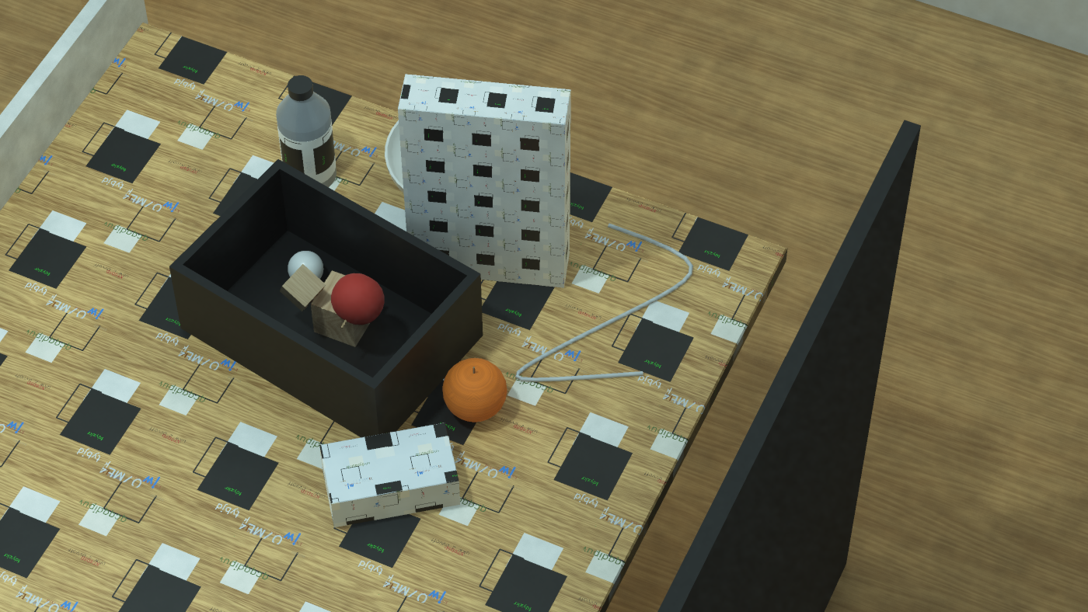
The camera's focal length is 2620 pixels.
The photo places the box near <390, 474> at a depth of 294 cm.
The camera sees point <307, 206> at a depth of 314 cm.
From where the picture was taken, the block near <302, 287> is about 305 cm away.
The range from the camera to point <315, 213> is 314 cm.
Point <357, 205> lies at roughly 309 cm from the camera.
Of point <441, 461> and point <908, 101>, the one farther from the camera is point <908, 101>.
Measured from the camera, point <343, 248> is 316 cm away.
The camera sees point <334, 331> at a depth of 310 cm.
